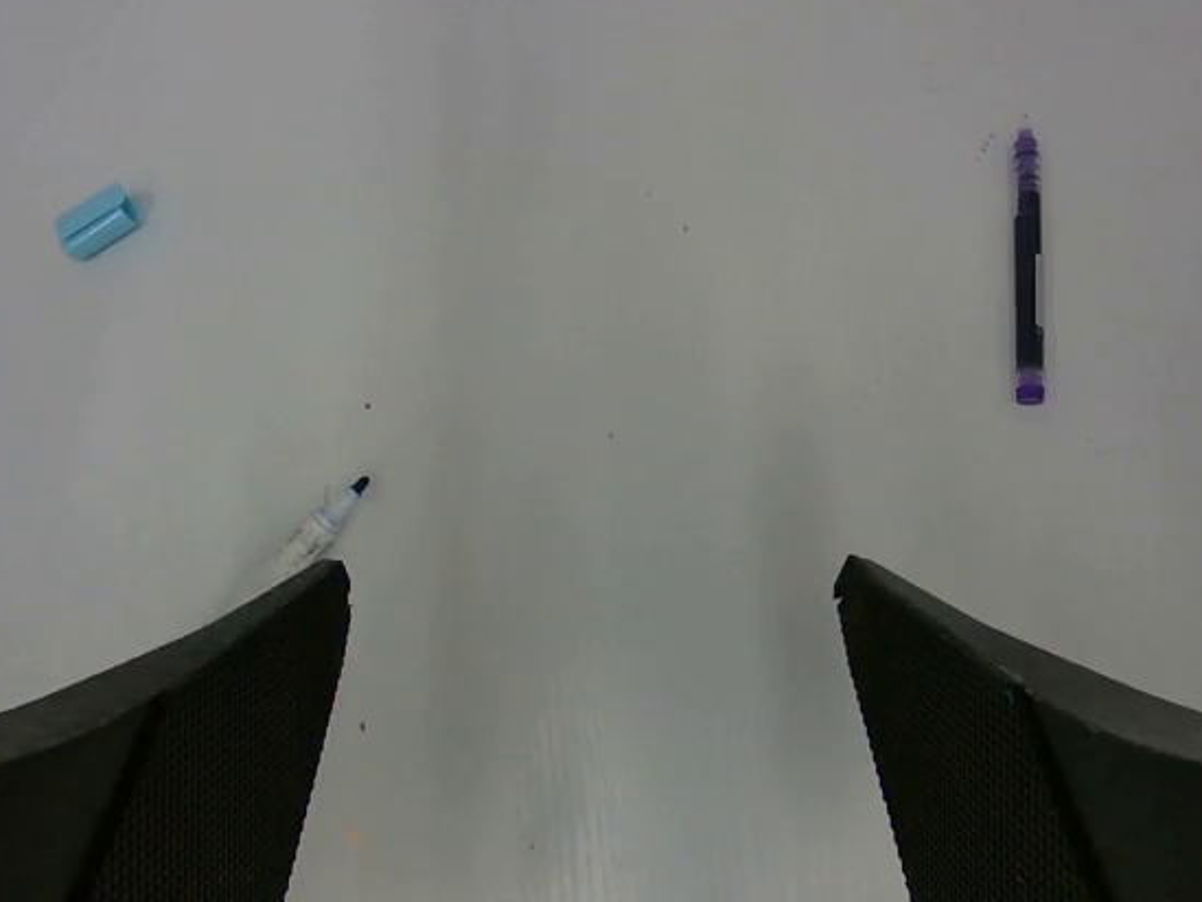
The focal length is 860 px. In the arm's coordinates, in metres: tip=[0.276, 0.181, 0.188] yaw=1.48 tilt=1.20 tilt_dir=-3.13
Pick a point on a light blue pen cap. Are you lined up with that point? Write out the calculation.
Light blue pen cap: at (106, 217)
Going straight down, the gripper lands at: (715, 671)
Offset right in the picture ≈ -0.297 m
Offset up in the picture ≈ 0.230 m
Picture right, in the arm's axes = (cos(yaw), sin(yaw)) = (cos(1.48), sin(1.48)) = (0.091, 0.996)
Picture up, in the arm's axes = (-sin(yaw), cos(yaw)) = (-0.996, 0.091)
Move = offset right × picture right + offset up × picture up = -0.297 × (0.091, 0.996) + 0.230 × (-0.996, 0.091) = (-0.256, -0.275) m
Target = tip + move = (0.276, 0.181) + (-0.256, -0.275) = (0.020, -0.094) m
Length of the move = √((-0.256)² + (-0.275)²) = 0.376 m
Lined up (within 0.02 m)? 0.376 ≥ 0.02, so no
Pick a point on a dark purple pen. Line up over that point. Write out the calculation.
Dark purple pen: at (1030, 388)
Going straight down, the gripper lands at: (715, 671)
Offset right in the picture ≈ 0.120 m
Offset up in the picture ≈ 0.096 m
Picture right, in the arm's axes = (cos(yaw), sin(yaw)) = (cos(1.48), sin(1.48)) = (0.091, 0.996)
Picture up, in the arm's axes = (-sin(yaw), cos(yaw)) = (-0.996, 0.091)
Move = offset right × picture right + offset up × picture up = 0.120 × (0.091, 0.996) + 0.096 × (-0.996, 0.091) = (-0.085, 0.128) m
Target = tip + move = (0.276, 0.181) + (-0.085, 0.128) = (0.191, 0.309) m
Length of the move = √((-0.085)² + 0.128²) = 0.154 m
Lined up already (within 0.02 m)? 0.154 ≥ 0.02, so no
